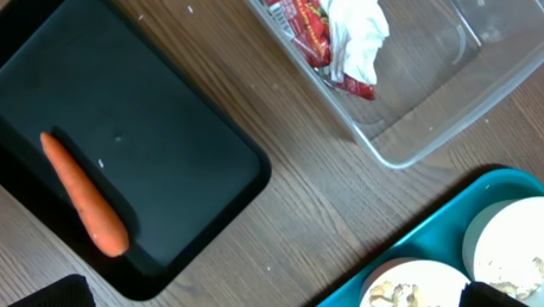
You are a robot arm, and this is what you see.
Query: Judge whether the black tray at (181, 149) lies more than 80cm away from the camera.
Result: nope
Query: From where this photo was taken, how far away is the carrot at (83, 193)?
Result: 36.5cm
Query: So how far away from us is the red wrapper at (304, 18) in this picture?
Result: 35.5cm
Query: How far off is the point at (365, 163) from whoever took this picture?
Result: 39.0cm
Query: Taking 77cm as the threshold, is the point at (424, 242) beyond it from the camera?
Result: nope
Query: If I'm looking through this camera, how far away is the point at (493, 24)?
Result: 36.2cm
